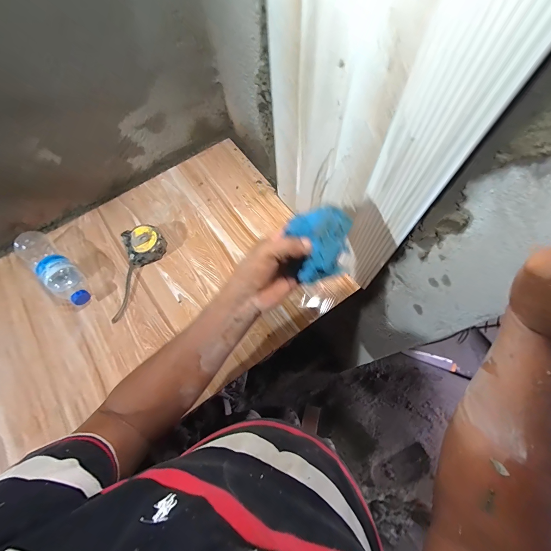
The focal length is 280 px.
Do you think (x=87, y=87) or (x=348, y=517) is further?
(x=87, y=87)

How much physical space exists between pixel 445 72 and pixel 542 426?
0.974 feet

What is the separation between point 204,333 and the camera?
1.159ft

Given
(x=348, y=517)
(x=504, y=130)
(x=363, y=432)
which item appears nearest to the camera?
(x=504, y=130)

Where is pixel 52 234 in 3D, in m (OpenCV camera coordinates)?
(-0.558, -0.102, 0.694)

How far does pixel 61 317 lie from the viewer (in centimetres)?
60.3

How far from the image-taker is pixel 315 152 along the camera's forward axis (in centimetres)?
43.8

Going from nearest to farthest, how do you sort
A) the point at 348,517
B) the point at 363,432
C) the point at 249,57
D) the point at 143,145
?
the point at 348,517 → the point at 249,57 → the point at 143,145 → the point at 363,432

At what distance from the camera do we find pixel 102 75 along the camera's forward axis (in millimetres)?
531

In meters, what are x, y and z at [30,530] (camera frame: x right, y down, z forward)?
(-0.164, 0.171, 0.186)

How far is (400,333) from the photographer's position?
0.58 metres

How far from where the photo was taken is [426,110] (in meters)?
0.25

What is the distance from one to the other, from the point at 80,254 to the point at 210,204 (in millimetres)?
334

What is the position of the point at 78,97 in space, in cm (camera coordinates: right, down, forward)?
(-37.5, -33.8, 52.7)

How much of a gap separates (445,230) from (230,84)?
0.56m

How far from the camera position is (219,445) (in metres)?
0.35

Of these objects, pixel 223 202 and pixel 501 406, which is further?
pixel 223 202

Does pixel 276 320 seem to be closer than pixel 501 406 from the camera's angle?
No

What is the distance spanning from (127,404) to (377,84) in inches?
18.13

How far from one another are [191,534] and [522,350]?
0.30 metres

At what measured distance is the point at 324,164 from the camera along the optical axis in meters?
0.44

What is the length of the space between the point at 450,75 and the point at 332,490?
0.43m

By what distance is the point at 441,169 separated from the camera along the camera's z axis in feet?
0.89
